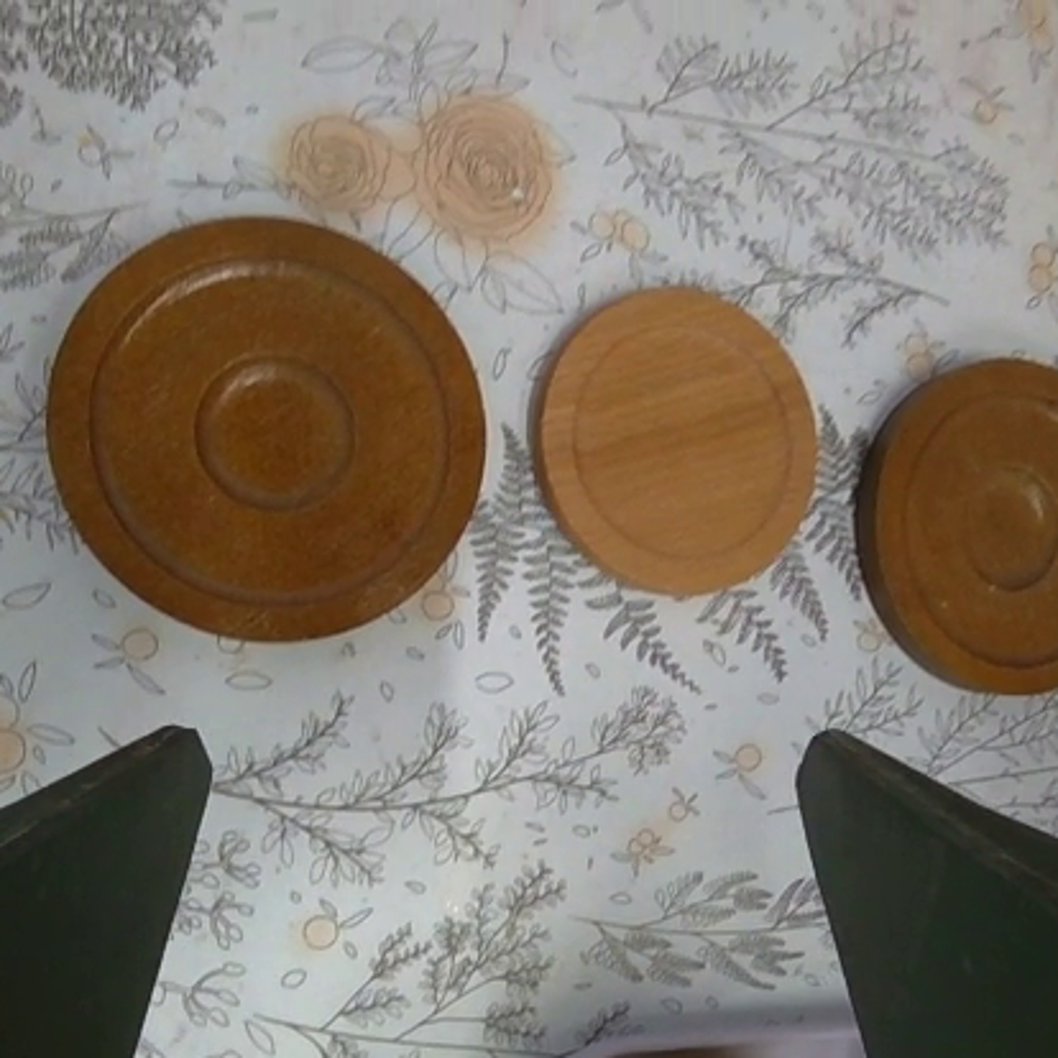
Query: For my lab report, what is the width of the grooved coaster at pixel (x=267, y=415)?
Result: 107 millimeters
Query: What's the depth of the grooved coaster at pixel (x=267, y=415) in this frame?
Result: 256 millimeters
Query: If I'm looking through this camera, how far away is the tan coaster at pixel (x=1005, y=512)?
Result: 322 millimeters
